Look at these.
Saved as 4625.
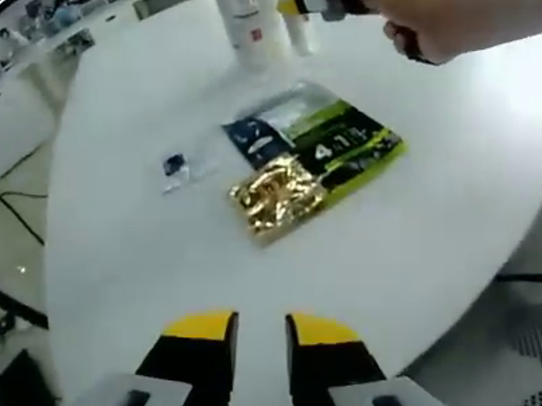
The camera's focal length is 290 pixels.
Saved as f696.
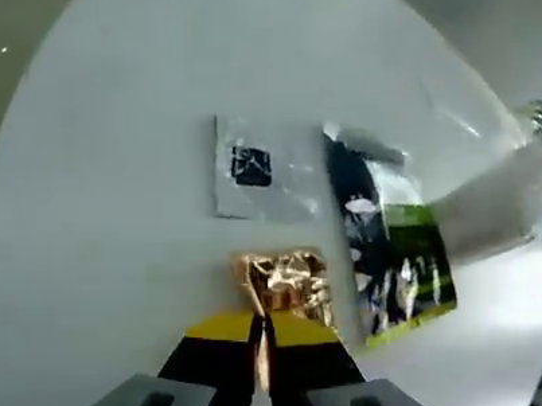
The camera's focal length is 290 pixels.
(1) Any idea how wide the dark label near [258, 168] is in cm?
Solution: 2.5
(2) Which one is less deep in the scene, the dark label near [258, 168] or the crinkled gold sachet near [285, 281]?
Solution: crinkled gold sachet
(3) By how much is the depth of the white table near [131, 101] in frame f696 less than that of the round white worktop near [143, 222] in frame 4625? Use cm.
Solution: 8.7
